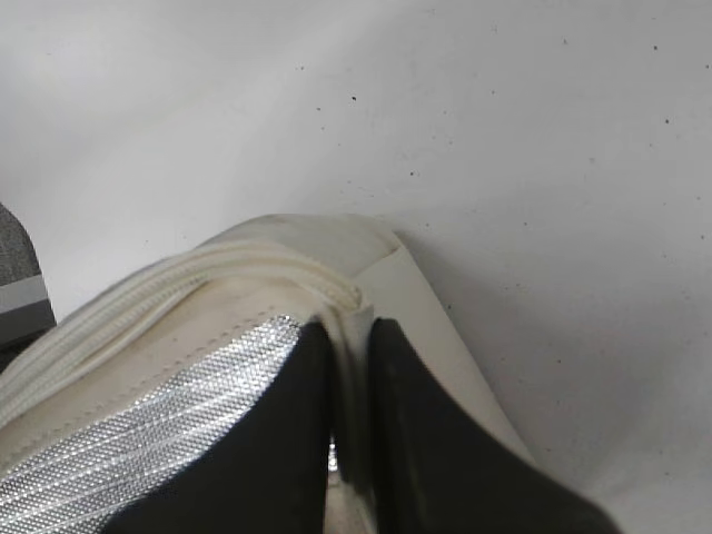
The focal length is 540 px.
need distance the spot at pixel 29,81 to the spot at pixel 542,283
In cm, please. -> The distance is about 29.9 centimetres.
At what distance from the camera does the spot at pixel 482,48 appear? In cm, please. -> Somewhere near 23.7 centimetres.
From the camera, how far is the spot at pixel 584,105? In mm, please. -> It's 225 millimetres away.
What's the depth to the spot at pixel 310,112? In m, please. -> I'd say 0.262 metres.
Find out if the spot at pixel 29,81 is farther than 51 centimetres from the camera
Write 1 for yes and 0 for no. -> 0
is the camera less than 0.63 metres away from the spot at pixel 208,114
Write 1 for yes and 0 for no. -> 1
